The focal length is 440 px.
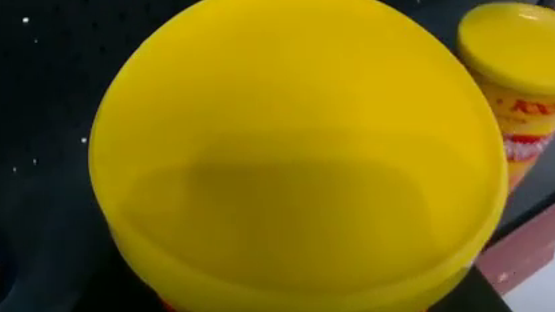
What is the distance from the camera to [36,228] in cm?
39.6

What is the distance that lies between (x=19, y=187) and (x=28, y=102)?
94 mm

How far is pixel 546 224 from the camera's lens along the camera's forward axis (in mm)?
415

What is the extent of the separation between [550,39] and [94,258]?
36.5cm

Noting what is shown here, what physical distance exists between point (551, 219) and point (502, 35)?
0.25 metres

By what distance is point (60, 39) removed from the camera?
37.5 centimetres

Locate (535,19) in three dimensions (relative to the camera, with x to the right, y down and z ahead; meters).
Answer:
(0.134, -0.072, 0.247)

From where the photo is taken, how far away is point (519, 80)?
0.23m

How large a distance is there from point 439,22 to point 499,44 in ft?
1.29

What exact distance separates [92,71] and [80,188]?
0.12 meters

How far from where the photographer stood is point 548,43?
23.5 centimetres

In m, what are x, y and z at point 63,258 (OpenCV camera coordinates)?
(-0.192, 0.092, 0.379)

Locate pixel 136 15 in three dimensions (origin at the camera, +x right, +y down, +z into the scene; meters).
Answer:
(-0.133, -0.132, 0.405)

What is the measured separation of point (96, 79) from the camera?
41.9 cm

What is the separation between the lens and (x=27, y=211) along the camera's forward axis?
16.02 inches

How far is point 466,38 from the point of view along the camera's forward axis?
242mm

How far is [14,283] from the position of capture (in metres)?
0.36

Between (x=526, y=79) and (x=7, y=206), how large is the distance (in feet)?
1.42
